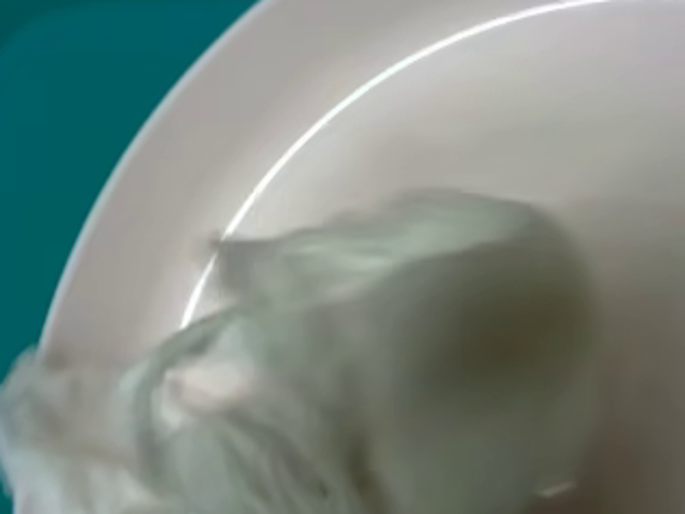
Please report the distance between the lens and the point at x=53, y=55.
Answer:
About 16.2 centimetres.
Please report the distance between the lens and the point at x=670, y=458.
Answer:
About 9.5 centimetres.
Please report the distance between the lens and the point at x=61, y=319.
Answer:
About 12.0 centimetres.
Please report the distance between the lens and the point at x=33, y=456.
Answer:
About 11.3 centimetres.
